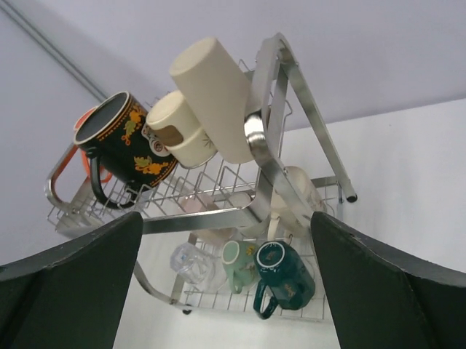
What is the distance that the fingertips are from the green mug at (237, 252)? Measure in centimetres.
42.9 cm
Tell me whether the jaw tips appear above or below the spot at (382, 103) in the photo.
below
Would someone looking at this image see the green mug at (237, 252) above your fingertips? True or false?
false
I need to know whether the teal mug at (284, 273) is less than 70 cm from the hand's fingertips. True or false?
true
